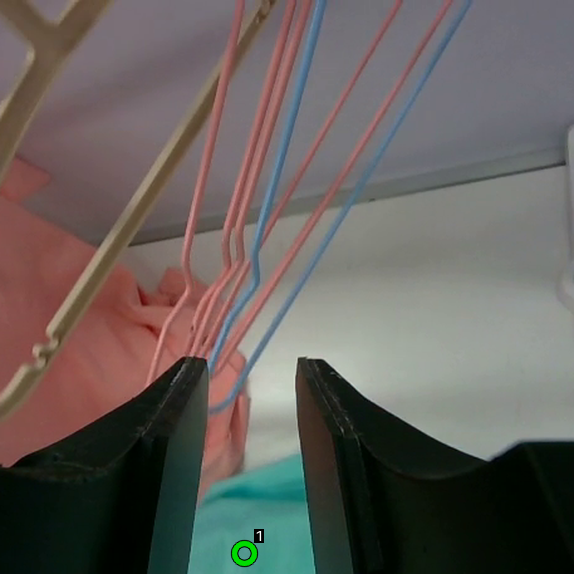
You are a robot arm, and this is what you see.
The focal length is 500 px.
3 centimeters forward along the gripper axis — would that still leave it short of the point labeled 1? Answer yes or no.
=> Yes
